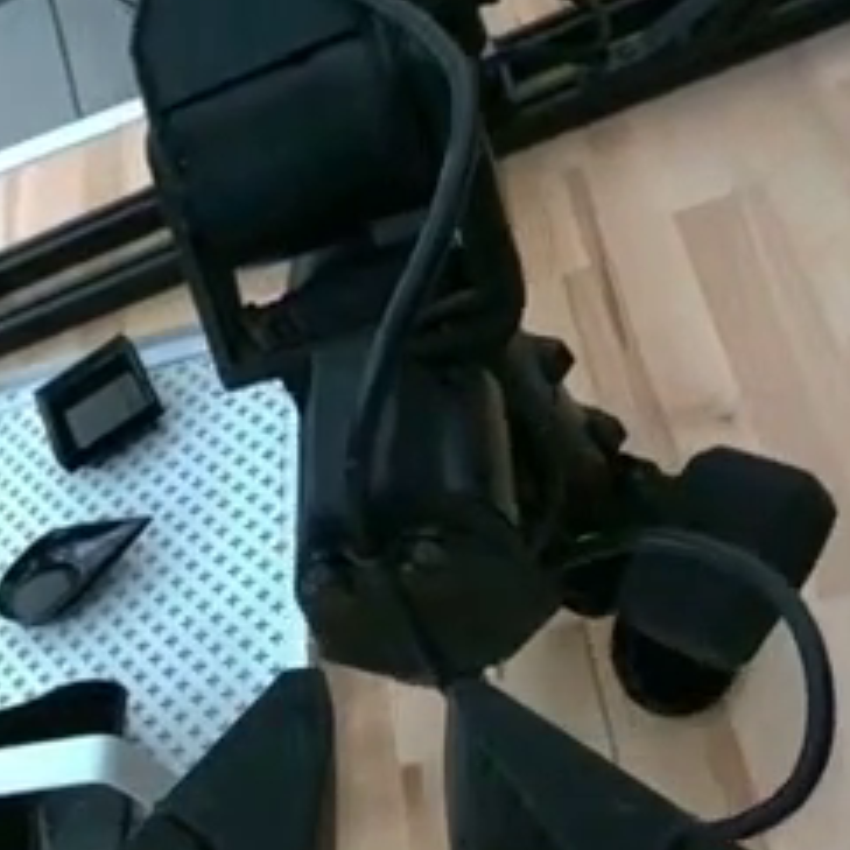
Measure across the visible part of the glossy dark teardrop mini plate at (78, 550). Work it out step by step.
True size ≈ 7.2 cm
Edges: (11, 618), (107, 521)
Apparent size = √((107 - 11)² + (618 - 521)²) = 136 px
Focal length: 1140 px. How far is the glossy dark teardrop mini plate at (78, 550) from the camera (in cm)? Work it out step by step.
Depth = focal length × true size / apparent size = 1140 × 7.2 / 136 = 60.4 cm
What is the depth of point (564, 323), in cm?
54.4
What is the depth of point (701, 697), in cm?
42.6
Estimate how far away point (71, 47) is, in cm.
259.0
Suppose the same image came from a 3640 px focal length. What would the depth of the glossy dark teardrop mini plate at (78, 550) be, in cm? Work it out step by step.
Depth = focal length × true size / apparent size = 3640 × 7.2 / 136 = 192.7 cm
